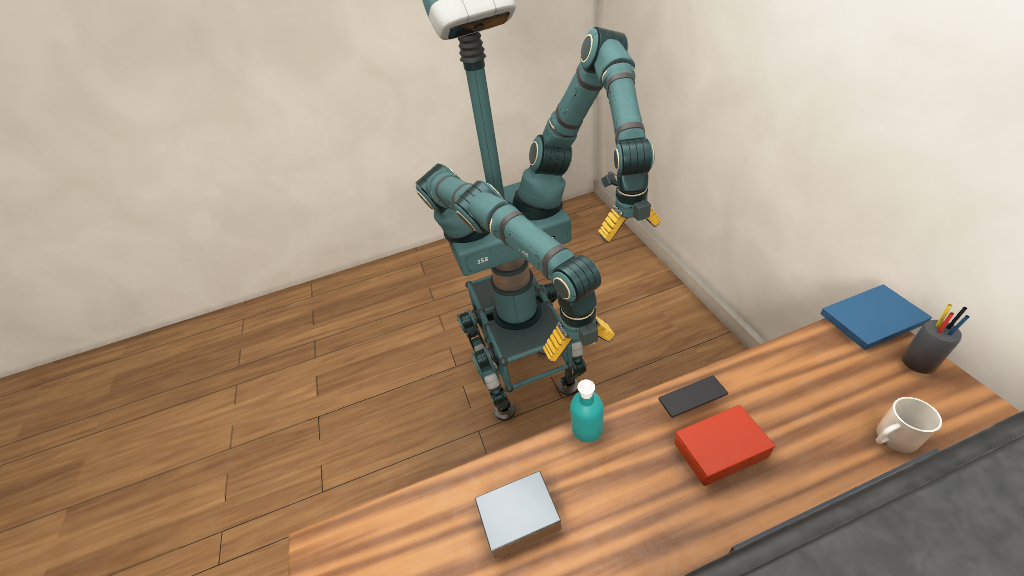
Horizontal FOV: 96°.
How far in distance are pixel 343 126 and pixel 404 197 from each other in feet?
1.777

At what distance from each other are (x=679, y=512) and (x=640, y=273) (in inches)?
70.34

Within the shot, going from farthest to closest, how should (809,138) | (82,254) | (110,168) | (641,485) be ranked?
(82,254) > (110,168) > (809,138) > (641,485)

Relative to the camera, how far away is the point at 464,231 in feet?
4.698

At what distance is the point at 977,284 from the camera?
1234 millimetres

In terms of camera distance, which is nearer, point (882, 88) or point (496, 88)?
point (882, 88)

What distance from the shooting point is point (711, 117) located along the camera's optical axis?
1987mm

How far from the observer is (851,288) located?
1605 millimetres

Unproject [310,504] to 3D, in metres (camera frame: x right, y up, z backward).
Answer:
(-0.833, -0.895, -1.931)

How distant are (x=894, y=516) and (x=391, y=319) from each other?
7.806ft

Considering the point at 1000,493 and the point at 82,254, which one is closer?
the point at 1000,493

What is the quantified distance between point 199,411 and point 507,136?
2.242 metres

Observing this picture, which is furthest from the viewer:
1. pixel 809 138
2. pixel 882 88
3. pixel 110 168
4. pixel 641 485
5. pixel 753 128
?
pixel 110 168

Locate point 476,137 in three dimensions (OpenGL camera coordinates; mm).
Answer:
(-212, 898, -2786)

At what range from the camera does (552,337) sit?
94.8cm

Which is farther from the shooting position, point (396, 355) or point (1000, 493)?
point (396, 355)

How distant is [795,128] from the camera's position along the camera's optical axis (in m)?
1.610

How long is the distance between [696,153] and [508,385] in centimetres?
136.7

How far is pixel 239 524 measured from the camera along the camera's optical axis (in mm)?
1907

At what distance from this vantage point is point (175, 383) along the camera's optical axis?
8.228ft

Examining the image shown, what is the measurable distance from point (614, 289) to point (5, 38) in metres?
2.867

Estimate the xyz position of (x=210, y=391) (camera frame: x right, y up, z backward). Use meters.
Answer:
(-1.573, -0.540, -2.437)

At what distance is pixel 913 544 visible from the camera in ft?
1.840
